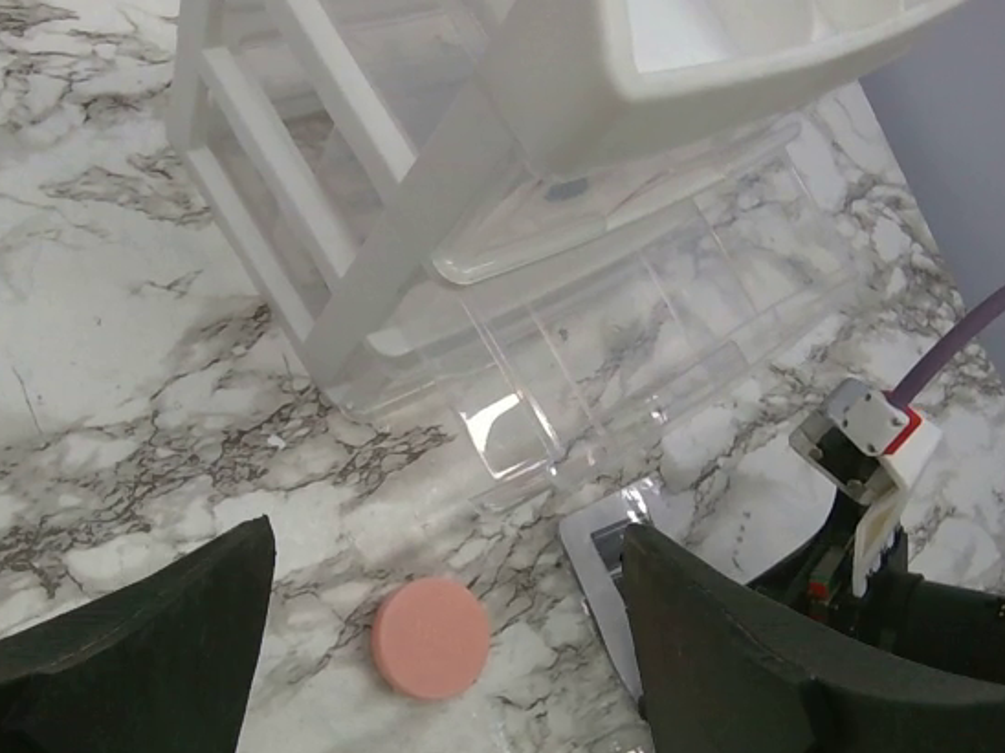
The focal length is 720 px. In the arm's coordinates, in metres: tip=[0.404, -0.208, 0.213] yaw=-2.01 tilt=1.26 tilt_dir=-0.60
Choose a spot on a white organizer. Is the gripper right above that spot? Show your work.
White organizer: pixel (496, 191)
Going straight down, the gripper lands at: (268, 631)
Error right in the image ~ 0.020 m
Error up in the image ~ 0.108 m
Image right, in the arm's axes = (cos(yaw), sin(yaw)) = (cos(-2.01), sin(-2.01)) = (-0.425, -0.905)
Image up, in the arm's axes = (-sin(yaw), cos(yaw)) = (0.905, -0.425)
Move = error right * image right + error up * image up = 0.020 * (-0.425, -0.905) + 0.108 * (0.905, -0.425) = (0.089, -0.064) m
Goal = tip + move = (0.404, -0.208) + (0.089, -0.064) = (0.493, -0.272) m
Distance to move = sqrt(0.089**2 + (-0.064)**2) = 0.110 m
Lined up (within 0.02 m)? 0.110 >= 0.02, so no
